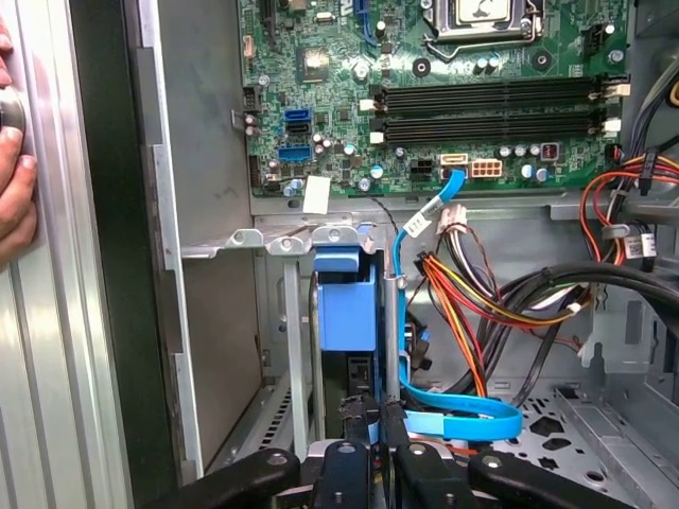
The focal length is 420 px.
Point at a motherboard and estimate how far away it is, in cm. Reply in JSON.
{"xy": [385, 95], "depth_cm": 27.7}
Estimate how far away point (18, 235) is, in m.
0.33
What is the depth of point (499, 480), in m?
0.10
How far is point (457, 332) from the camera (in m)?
0.24
